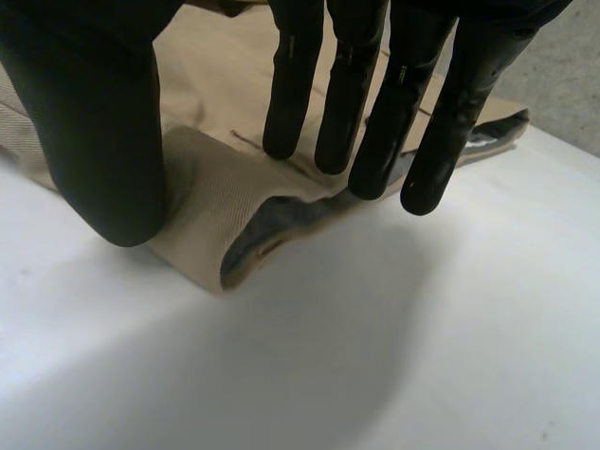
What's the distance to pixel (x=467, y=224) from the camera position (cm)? approximately 33.2 cm
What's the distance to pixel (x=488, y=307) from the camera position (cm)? approximately 27.3 cm
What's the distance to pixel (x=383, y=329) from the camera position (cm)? approximately 24.4 cm
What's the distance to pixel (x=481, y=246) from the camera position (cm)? approximately 31.5 cm
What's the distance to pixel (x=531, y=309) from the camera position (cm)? approximately 28.0 cm
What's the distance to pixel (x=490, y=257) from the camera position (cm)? approximately 31.0 cm
